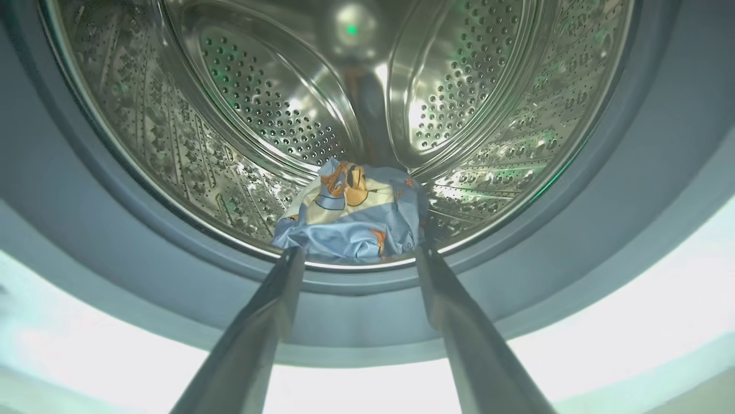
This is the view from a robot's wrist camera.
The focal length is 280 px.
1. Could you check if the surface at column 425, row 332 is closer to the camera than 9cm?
No
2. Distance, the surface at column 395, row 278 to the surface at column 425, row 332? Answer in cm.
approx 5.0cm
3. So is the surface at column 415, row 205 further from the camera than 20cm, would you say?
Yes
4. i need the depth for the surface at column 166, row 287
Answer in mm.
Looks like 164mm.
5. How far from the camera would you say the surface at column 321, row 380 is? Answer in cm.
I'd estimate 19.2cm.
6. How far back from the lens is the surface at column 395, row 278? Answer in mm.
The surface at column 395, row 278 sits about 226mm away.
